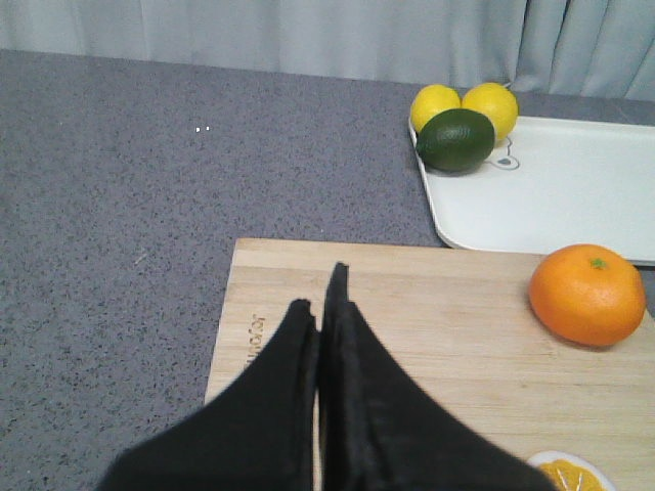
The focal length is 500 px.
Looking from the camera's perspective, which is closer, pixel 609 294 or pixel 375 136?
pixel 609 294

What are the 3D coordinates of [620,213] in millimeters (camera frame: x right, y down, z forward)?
(300, -10, 519)

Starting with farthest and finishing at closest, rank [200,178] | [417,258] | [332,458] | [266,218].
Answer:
1. [200,178]
2. [266,218]
3. [417,258]
4. [332,458]

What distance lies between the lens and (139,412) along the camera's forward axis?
314 millimetres

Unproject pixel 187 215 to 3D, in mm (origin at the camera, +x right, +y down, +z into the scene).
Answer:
(-130, -7, 463)

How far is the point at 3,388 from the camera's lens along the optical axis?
319 mm

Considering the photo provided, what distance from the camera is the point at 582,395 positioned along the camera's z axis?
0.333 metres

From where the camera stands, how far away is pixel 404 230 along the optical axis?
0.472m

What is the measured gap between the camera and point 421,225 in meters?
0.479

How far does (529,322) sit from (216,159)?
34.6 cm

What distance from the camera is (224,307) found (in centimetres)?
36.3

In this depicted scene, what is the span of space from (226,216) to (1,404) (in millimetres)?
223

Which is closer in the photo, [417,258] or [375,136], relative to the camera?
[417,258]

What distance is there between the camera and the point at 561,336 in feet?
1.183

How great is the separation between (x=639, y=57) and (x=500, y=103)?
30.4 centimetres

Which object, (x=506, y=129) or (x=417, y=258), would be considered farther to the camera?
(x=506, y=129)

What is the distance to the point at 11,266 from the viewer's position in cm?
39.7

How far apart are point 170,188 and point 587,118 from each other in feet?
1.843

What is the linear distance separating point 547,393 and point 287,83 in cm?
52.2

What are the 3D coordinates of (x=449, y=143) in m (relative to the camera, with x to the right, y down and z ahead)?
(0.124, -0.081, 0.512)

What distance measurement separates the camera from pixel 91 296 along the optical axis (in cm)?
38.2

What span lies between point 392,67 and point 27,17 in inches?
19.72

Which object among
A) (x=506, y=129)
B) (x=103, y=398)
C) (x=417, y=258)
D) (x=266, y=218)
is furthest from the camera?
(x=506, y=129)
